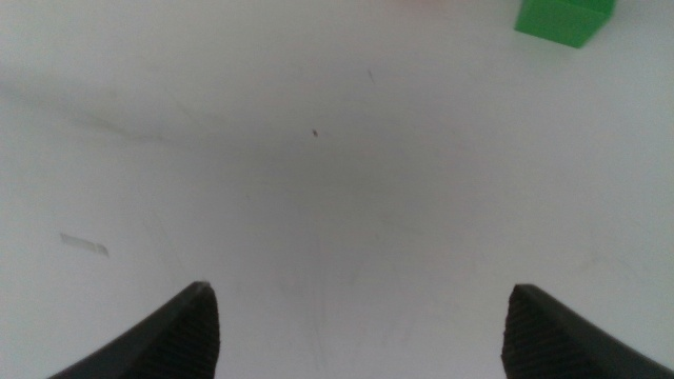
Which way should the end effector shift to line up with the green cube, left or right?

right

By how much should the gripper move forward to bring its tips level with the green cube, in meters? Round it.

0.25

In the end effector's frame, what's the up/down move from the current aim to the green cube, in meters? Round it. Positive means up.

0.07

